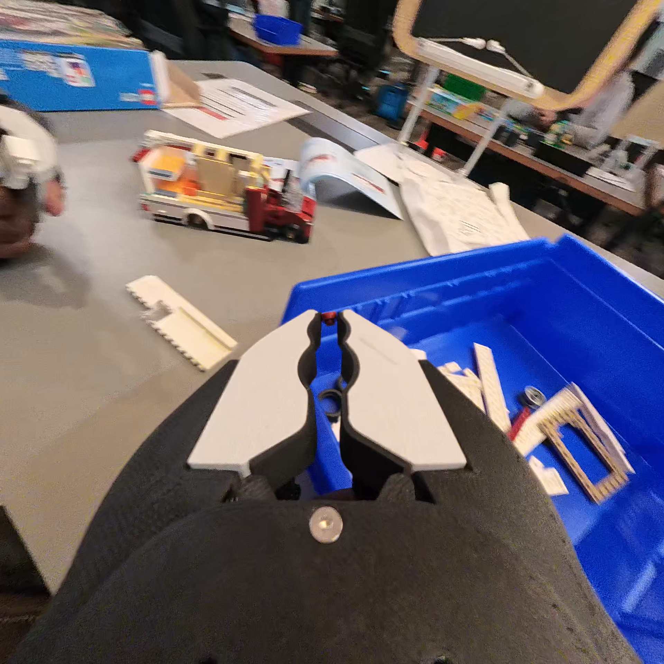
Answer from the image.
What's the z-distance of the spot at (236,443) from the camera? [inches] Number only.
2.7

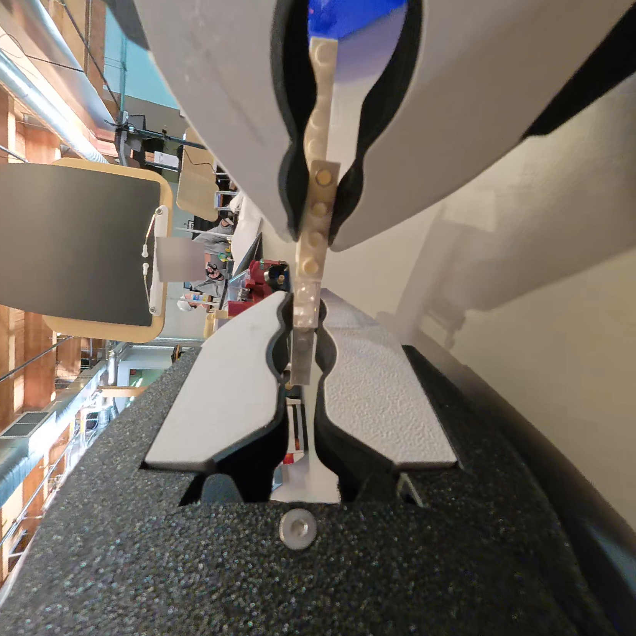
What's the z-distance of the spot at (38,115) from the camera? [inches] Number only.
129.1

